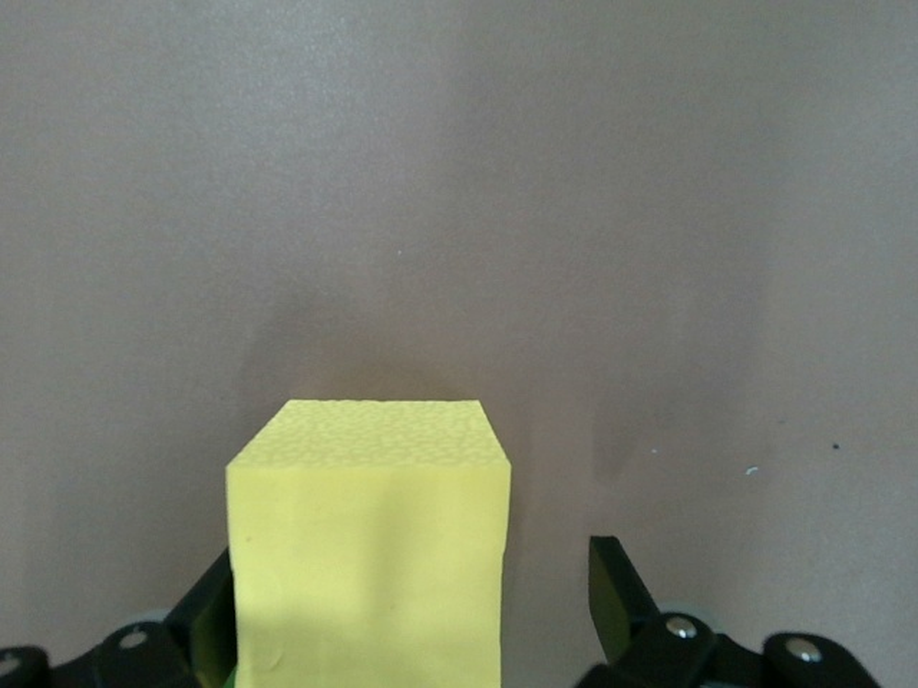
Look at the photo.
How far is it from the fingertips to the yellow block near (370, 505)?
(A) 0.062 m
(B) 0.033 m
A
